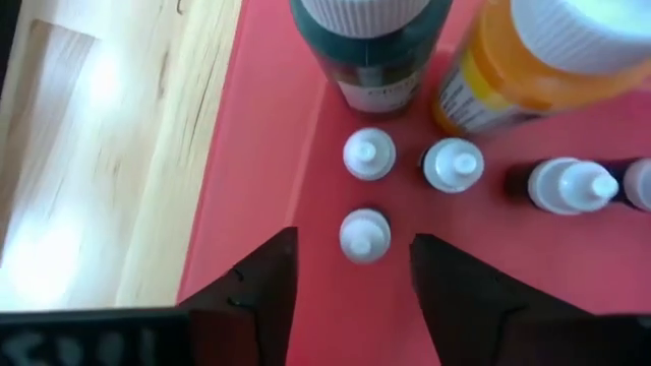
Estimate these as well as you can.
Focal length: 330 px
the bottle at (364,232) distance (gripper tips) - 0.3in
